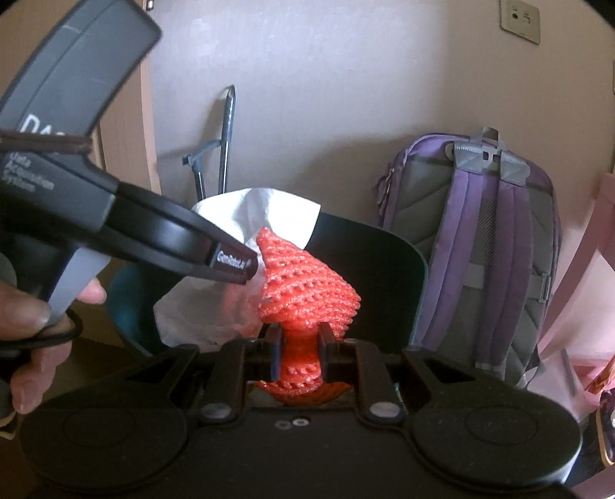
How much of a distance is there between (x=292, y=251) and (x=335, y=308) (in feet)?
0.106

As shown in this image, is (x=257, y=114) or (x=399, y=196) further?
(x=257, y=114)

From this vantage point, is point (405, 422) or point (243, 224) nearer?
point (405, 422)

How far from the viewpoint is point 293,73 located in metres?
0.426

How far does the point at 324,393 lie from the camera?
0.384ft

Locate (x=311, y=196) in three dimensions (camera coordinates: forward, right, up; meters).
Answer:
(0.546, 0.013, 0.122)

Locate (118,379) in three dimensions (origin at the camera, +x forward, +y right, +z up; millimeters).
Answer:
(60, -51, -33)

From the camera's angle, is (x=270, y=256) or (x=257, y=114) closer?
(x=270, y=256)

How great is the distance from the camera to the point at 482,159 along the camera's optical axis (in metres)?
0.349

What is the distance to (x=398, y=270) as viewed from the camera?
0.858 feet

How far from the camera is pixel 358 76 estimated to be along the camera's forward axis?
0.403 meters

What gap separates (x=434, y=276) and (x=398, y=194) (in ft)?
0.437

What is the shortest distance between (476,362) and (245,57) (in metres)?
0.656

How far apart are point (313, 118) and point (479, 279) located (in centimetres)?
38.3

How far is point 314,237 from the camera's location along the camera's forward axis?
0.311 metres

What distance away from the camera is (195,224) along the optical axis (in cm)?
8.9

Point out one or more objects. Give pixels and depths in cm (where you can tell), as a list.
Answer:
- orange foam net (307, 280)
- towel (249, 214): 21.1 cm

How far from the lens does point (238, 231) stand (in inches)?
8.25
